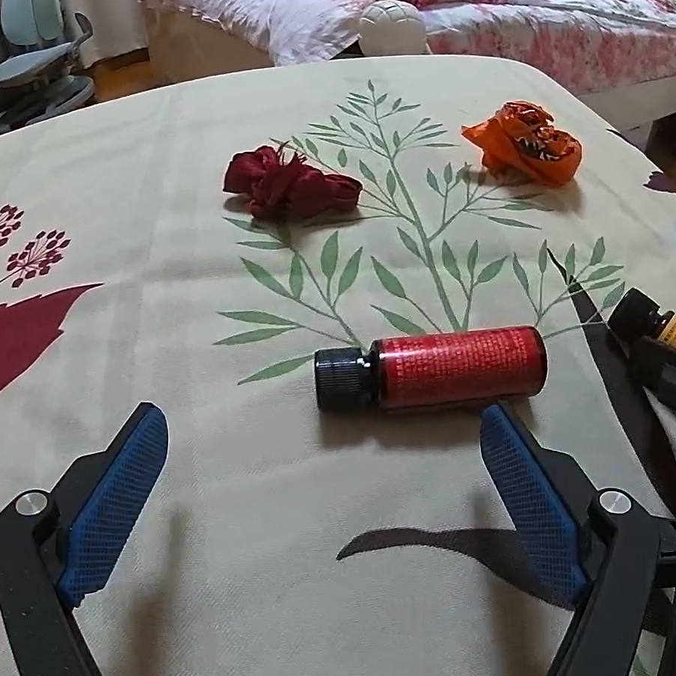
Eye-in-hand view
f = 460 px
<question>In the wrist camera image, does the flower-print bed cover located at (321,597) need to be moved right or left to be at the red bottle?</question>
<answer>Right.</answer>
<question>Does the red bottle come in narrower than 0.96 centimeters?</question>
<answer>No.</answer>
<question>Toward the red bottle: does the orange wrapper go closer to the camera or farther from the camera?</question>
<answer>Closer.</answer>
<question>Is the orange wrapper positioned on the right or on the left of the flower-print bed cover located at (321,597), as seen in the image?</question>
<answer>Right.</answer>
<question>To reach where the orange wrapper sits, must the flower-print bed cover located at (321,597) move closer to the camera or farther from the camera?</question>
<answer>Farther.</answer>
